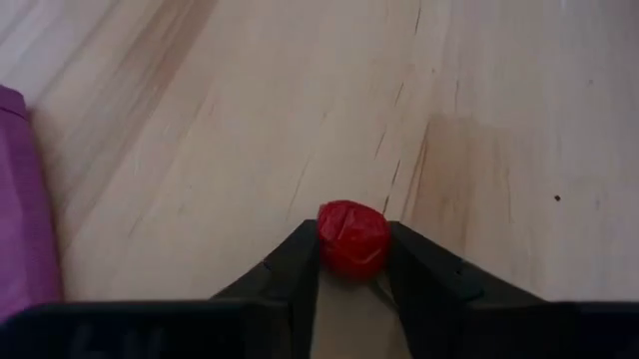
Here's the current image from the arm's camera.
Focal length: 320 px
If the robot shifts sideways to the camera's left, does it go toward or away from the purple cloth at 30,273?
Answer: toward
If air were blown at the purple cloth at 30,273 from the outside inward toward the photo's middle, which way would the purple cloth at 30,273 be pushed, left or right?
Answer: right
